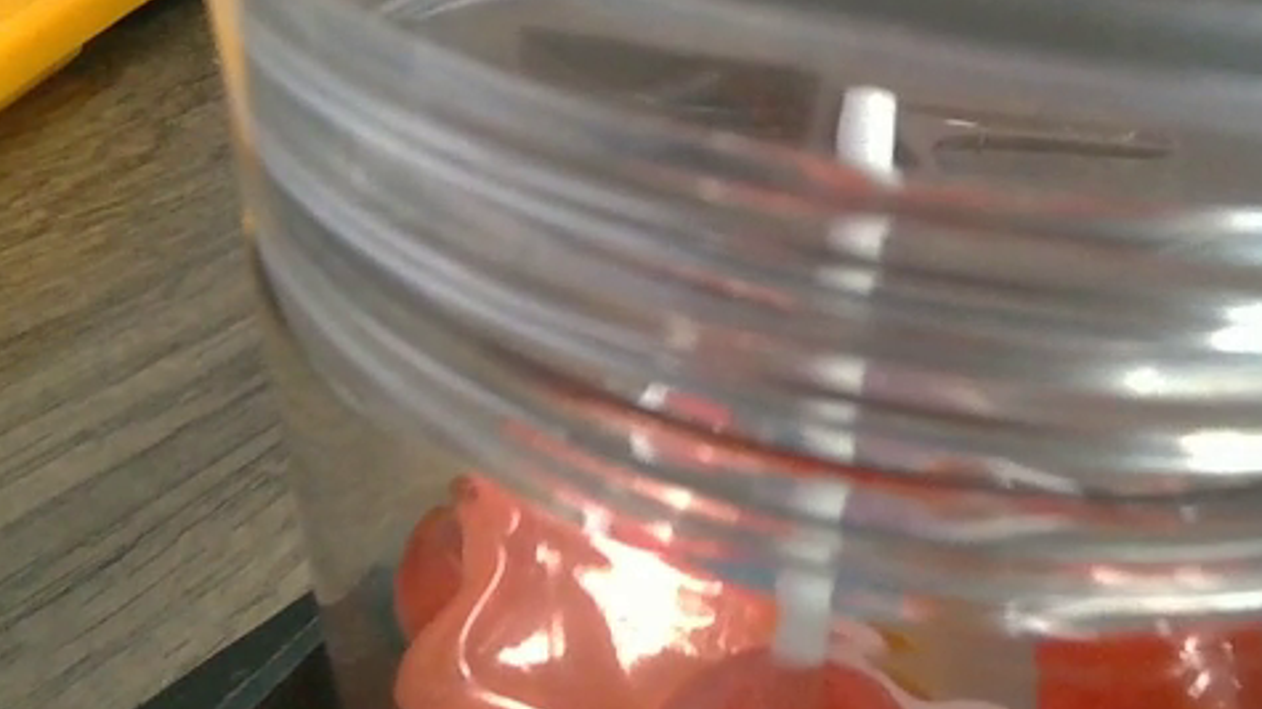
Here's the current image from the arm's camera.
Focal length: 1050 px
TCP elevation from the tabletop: 5.0 cm
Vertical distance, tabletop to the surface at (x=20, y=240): 0.0 cm
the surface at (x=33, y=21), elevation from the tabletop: 3.3 cm
